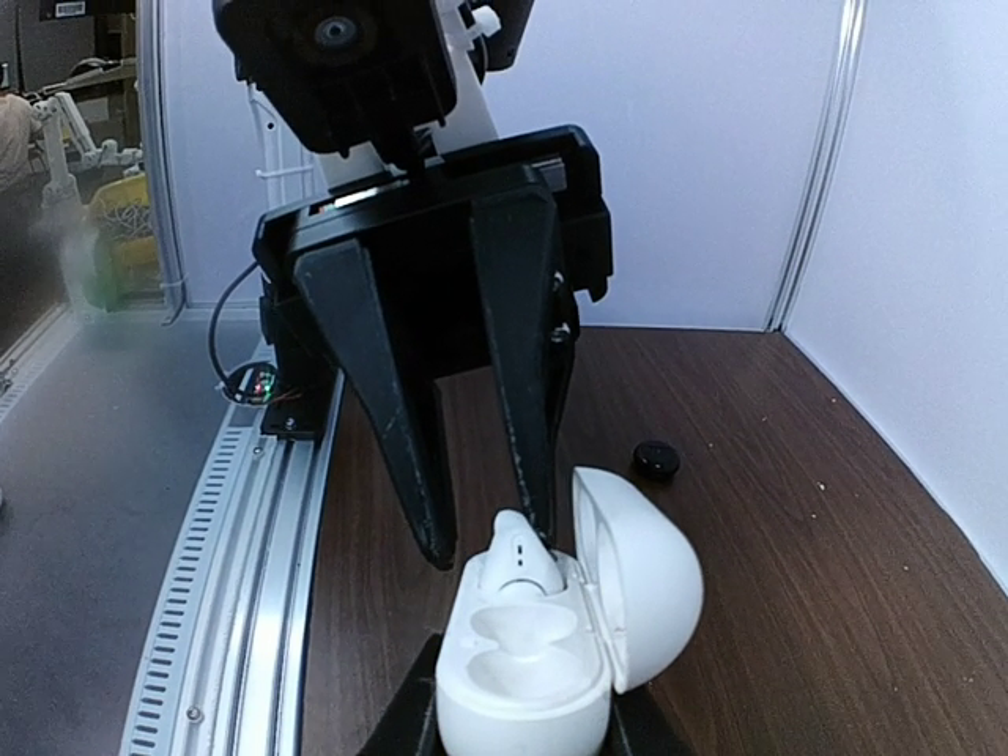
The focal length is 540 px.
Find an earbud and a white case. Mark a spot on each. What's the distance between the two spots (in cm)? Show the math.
Earbud: at (520, 566), depth ≈ 9.0 cm
White case: at (537, 652), depth ≈ 7.3 cm
Offset in the image plane ≈ 0.8 cm
Depth offset = 9.0 − 7.3 = 1.7 cm
Distance = √(offset in the image plane² + depth offset²) = √(0.8² + 1.7²) = 1.9 cm
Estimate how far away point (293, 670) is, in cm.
31.8
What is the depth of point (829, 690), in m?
0.322
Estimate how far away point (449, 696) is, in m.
0.066
